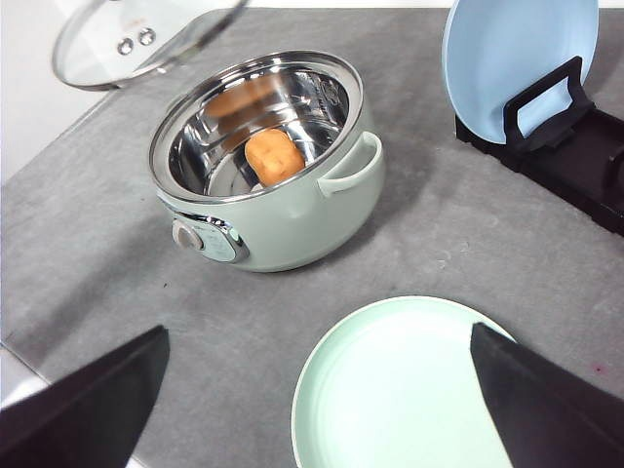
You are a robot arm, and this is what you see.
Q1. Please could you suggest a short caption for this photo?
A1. Open pot and plates on a grey tabletop

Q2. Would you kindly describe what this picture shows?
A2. An open pale green pot with an orange-brown item inside sits on a grey surface, near a mint green plate, a light blue plate in a black rack, and a clear lid, with dark gripper fingers at the bottom edge.

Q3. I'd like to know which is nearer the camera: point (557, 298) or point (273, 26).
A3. point (557, 298)

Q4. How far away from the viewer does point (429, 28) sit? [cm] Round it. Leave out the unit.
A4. 73

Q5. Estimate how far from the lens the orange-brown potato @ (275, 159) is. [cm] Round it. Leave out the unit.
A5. 48

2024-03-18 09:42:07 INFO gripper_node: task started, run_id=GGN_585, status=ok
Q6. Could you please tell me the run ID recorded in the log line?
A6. The run ID is GGN_585.

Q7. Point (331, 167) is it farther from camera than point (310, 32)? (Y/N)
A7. N

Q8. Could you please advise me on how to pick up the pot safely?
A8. Hold it by its side handles.

